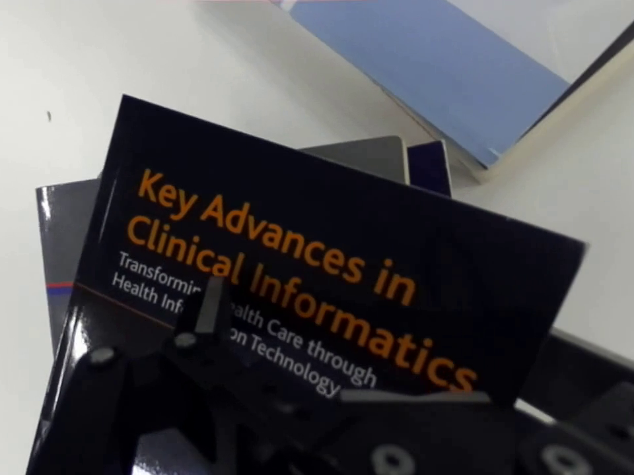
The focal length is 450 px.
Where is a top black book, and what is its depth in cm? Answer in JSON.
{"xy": [402, 287], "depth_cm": 12.5}
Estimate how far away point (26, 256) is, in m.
0.351
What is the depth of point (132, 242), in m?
0.154
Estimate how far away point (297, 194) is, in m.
0.134
